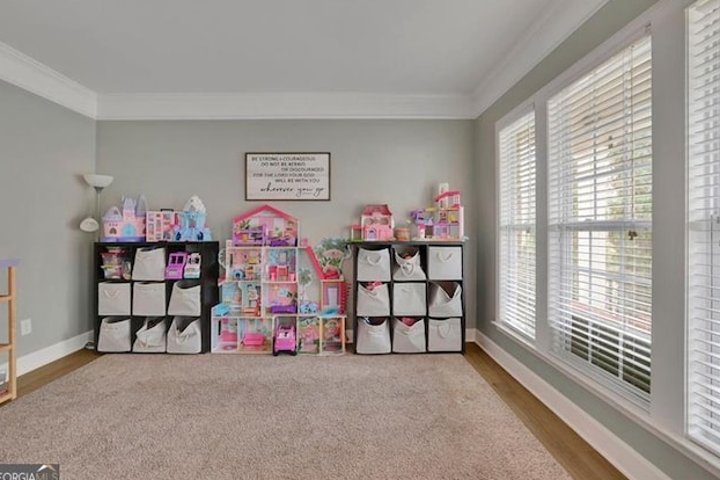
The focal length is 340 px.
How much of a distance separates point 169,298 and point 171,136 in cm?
162

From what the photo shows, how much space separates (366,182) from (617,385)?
98.4 inches

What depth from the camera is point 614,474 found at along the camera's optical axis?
157 cm

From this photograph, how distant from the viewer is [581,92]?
1.93m

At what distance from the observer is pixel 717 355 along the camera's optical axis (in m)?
1.24

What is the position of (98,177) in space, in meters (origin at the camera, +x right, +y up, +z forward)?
(-2.37, 0.56, 3.08)

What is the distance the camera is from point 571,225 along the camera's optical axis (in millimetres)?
2003

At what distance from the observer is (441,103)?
3409 millimetres

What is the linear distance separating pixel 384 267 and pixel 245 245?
1357mm

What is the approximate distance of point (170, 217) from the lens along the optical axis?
3248 millimetres

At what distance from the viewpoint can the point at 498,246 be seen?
3.00 metres

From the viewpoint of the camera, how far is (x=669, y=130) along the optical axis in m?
1.38

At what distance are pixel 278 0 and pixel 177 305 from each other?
2544 mm

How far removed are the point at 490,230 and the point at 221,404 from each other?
2.59m

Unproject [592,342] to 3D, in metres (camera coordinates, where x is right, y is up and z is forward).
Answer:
(1.27, -0.56, 1.87)

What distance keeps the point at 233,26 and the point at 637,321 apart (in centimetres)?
283

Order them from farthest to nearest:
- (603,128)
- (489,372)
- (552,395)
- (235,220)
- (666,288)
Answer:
(235,220)
(489,372)
(552,395)
(603,128)
(666,288)

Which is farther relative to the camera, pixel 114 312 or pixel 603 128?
pixel 114 312

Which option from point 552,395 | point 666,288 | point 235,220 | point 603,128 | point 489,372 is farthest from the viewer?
point 235,220

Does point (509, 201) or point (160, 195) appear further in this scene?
point (160, 195)

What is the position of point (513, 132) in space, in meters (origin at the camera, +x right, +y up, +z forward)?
(1.24, 0.87, 2.77)

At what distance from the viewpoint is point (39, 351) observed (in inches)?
110

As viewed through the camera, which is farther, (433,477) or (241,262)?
(241,262)
